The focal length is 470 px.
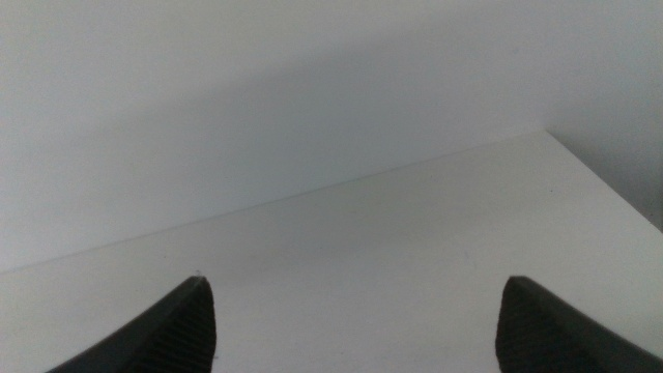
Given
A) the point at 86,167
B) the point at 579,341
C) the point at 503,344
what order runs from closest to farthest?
the point at 579,341, the point at 503,344, the point at 86,167

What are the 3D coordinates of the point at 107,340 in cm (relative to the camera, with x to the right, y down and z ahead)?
(-4.0, 2.8, 8.6)

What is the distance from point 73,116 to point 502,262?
0.546 metres

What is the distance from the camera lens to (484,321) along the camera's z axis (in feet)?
1.182

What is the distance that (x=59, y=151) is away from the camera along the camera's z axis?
63.5cm

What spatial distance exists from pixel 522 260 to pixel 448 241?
7.5cm

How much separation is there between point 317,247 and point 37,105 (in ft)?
1.336

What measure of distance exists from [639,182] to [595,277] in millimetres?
372

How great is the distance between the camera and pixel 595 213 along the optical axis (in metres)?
0.434

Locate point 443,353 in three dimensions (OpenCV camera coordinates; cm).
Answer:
(8.7, 12.1, 34.4)

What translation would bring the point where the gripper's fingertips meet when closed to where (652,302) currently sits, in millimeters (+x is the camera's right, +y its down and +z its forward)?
(223, 47, 210)

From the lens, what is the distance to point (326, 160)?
25.12 inches

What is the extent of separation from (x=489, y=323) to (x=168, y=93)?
0.460 m

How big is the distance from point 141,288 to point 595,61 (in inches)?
24.19

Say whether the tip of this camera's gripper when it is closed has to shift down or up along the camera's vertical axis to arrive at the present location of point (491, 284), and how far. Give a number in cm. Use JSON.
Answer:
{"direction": "down", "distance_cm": 4.8}

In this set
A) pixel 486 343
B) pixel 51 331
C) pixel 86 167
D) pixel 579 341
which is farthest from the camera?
pixel 86 167

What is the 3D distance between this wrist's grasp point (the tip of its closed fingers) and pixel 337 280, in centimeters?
34.7

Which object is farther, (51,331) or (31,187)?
(31,187)

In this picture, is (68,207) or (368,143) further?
(68,207)

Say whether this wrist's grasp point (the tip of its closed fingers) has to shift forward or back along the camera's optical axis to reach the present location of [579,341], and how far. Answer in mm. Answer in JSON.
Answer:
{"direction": "back", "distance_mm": 34}

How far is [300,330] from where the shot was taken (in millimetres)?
413

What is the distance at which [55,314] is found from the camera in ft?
1.881

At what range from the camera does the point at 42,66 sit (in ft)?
1.906

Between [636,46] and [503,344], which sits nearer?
[503,344]

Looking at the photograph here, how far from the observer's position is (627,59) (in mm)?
570

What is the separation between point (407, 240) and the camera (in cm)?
48.3

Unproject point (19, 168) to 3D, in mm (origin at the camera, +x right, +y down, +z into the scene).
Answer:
(-421, -28, 647)
